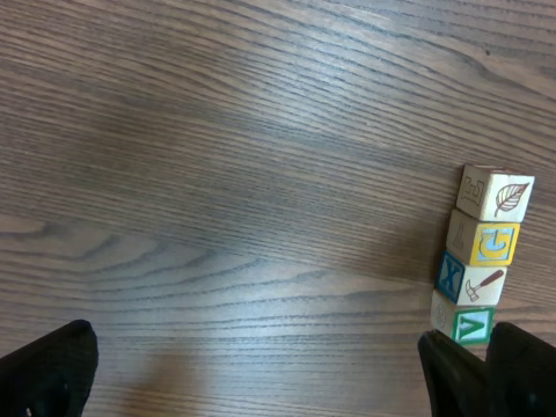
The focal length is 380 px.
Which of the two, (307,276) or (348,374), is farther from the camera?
(348,374)

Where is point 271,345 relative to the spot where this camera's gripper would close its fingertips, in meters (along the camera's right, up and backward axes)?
(-0.006, -0.069, -0.187)

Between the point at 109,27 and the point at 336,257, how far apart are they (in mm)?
197

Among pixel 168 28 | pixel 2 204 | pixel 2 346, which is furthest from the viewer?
pixel 2 346

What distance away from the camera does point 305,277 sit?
0.27 metres

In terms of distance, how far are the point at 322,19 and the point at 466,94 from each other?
0.338ft

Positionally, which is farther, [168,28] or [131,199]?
[131,199]

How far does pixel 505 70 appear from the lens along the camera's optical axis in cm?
23.3

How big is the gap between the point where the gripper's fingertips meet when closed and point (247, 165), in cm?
15.6

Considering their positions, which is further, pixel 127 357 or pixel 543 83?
pixel 127 357

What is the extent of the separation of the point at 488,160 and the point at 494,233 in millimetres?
52

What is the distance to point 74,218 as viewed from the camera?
9.35 inches

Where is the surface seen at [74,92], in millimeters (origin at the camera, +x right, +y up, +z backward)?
(-115, 66, -215)

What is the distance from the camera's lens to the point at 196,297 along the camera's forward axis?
26.3 cm

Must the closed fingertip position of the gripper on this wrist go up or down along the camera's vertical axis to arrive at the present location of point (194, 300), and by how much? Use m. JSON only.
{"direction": "down", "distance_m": 0.030}

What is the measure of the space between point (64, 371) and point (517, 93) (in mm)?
278

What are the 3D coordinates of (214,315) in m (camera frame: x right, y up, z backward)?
(-0.045, -0.076, -0.269)

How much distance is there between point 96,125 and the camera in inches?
8.72

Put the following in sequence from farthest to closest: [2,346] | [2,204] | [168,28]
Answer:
[2,346] > [2,204] > [168,28]

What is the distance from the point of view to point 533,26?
226 millimetres

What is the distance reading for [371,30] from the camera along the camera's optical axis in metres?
0.22

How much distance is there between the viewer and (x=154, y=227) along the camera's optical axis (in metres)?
0.24

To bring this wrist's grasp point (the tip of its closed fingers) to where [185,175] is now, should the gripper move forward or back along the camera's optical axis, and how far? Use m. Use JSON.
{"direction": "forward", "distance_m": 0.140}

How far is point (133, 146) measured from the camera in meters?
0.23

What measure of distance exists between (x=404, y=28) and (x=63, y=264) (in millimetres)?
260

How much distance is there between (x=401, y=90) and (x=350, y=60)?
3.8 cm

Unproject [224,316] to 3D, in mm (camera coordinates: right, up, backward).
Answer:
(-38, -78, -270)
